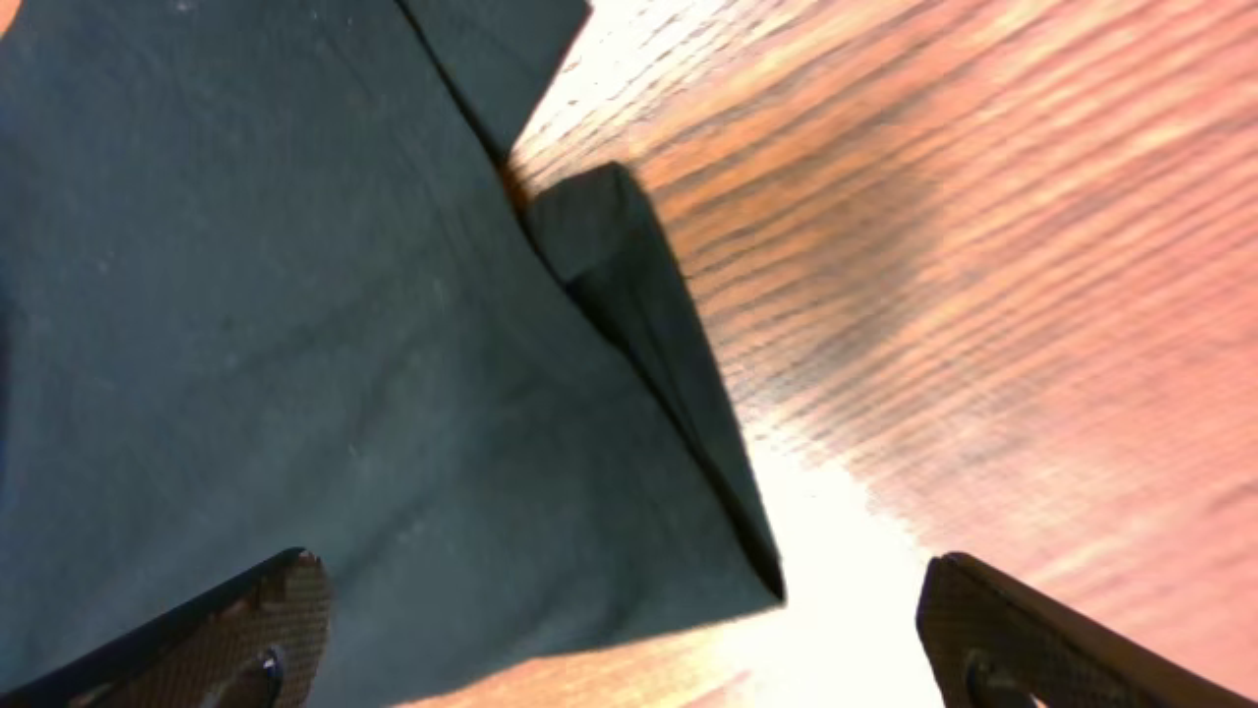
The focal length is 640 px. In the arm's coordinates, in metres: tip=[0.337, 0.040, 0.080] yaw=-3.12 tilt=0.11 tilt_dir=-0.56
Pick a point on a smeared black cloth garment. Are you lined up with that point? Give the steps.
Smeared black cloth garment: at (350, 364)
Spot straight below the gripper: (653, 365)
Gap right in the picture ~ -0.089 m
Gap up in the picture ~ -0.005 m
Picture right, in the arm's axes = (cos(yaw), sin(yaw)) = (cos(-3.12), sin(-3.12)) = (-1.000, -0.022)
Picture up, in the arm's axes = (-sin(yaw), cos(yaw)) = (0.022, -1.000)
Move = gap right * picture right + gap up * picture up = -0.089 * (-1.000, -0.022) + (-0.005) * (0.022, -1.000) = (0.089, 0.007) m
Goal = tip + move = (0.337, 0.040) + (0.089, 0.007) = (0.426, 0.047) m
Length of the move = sqrt(0.089**2 + 0.007**2) = 0.089 m
Lined up (within 0.02 m)? 0.089 >= 0.02, so no
